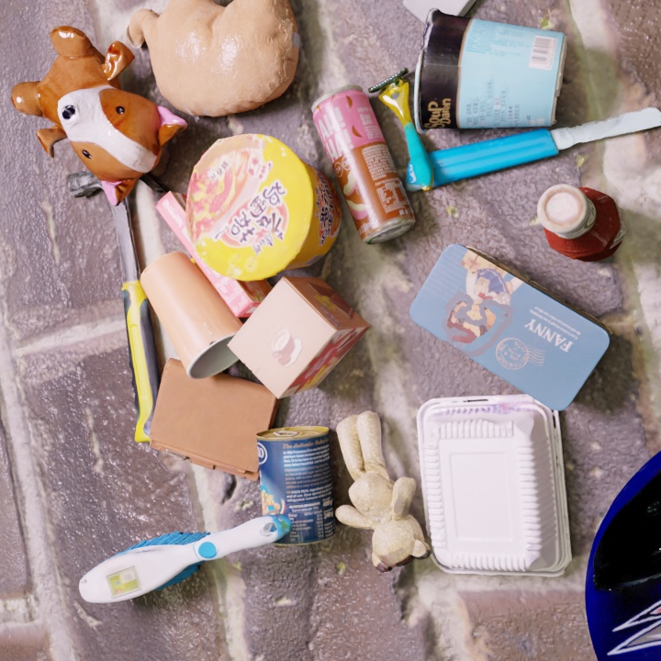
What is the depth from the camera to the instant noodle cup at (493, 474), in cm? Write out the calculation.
Edges: (493, 395), (493, 575)
Real size parallel to the image plane ~ 16.8 cm
Size in the image = 575 - 395 = 180 px
Focal length ~ 840 px
Distance from the camera = focal length * real size / size in the image = 840 * 16.8 / 180 = 78.4 cm
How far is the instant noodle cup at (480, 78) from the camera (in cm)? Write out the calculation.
Edges: (415, 70), (564, 70)
Real size parallel to the image plane ~ 13.2 cm
Size in the image = 564 - 415 = 149 px
Distance from the camera = focal length * real size / size in the image = 840 * 13.2 / 149 = 74.4 cm
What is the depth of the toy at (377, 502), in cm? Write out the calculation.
Edges: (358, 414), (390, 570)
Real size parallel to the image plane ~ 15.8 cm
Size in the image = sqrt((390 - 358)**2 + (570 - 414)**2) = 159 px
Distance from the camera = focal length * real size / size in the image = 840 * 15.8 / 159 = 83.5 cm
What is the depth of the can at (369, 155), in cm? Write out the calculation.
Edges: (333, 91), (392, 238)
Real size parallel to the image plane ~ 15.5 cm
Size in the image = sqrt((392 - 333)**2 + (238 - 91)**2) = 158 px
Distance from the camera = focal length * real size / size in the image = 840 * 15.5 / 158 = 82.4 cm
